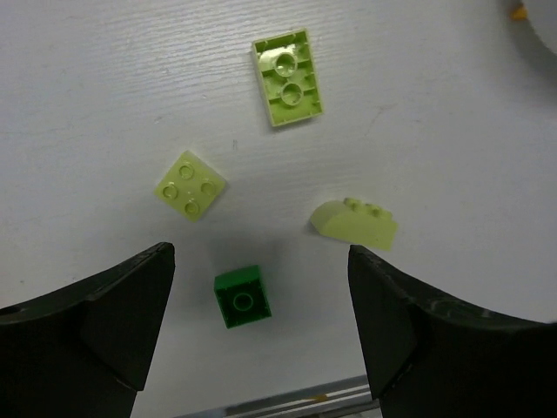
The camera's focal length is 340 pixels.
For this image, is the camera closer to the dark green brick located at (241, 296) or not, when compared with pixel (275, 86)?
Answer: No.
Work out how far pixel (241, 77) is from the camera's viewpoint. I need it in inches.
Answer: 8.3 inches from the camera.
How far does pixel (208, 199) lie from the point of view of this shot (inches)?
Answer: Estimated at 8.3 inches.
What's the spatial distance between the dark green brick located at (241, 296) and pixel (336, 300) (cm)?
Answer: About 7.6 centimetres, straight-line.
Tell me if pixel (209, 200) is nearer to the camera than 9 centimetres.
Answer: No.
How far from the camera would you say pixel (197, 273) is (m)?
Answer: The camera is 0.242 metres from pixel (197, 273).
